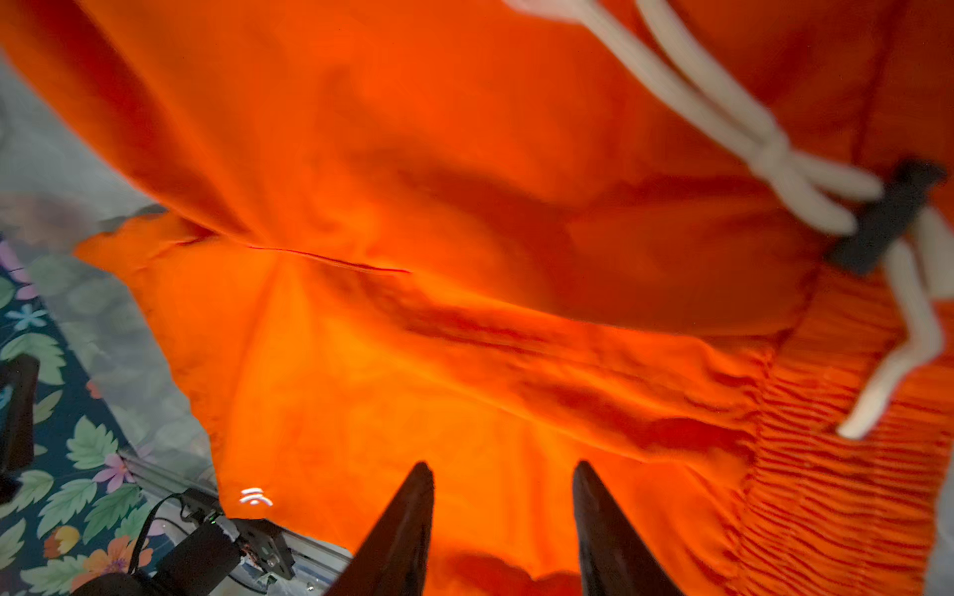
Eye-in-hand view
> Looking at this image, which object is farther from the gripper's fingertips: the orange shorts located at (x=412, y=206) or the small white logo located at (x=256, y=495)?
the small white logo
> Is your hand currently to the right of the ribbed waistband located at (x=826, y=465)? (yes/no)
no
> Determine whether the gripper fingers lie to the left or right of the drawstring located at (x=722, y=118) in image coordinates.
left
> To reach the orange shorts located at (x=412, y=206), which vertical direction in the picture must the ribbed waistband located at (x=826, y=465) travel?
up
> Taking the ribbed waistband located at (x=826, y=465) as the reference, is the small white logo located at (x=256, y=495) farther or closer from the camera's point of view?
farther
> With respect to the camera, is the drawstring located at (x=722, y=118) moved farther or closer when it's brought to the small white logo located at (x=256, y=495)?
farther
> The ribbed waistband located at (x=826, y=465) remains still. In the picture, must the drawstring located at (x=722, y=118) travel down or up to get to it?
down
